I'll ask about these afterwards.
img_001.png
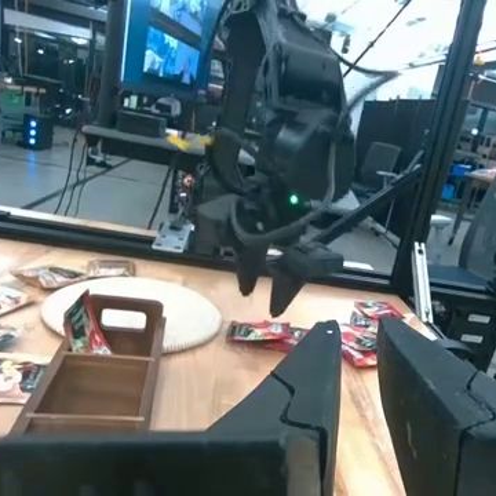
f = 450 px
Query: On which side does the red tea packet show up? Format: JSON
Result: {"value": "left"}
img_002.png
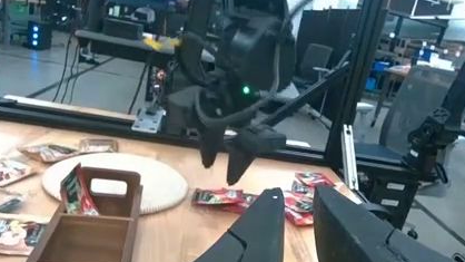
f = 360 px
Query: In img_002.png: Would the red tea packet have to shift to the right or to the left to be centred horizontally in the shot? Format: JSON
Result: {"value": "right"}
